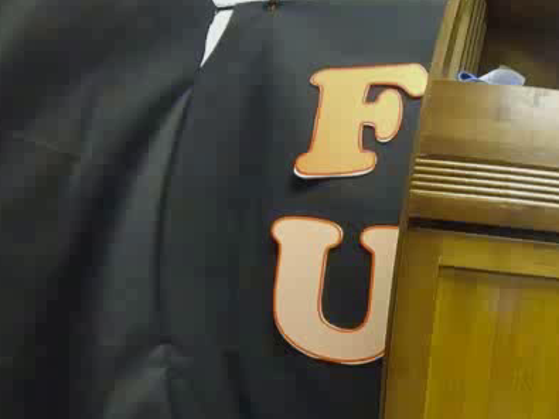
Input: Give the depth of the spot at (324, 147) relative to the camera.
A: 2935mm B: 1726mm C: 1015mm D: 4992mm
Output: C
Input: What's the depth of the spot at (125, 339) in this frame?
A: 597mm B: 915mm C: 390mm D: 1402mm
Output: B
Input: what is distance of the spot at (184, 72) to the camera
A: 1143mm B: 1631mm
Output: A
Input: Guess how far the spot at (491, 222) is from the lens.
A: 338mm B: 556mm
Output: A
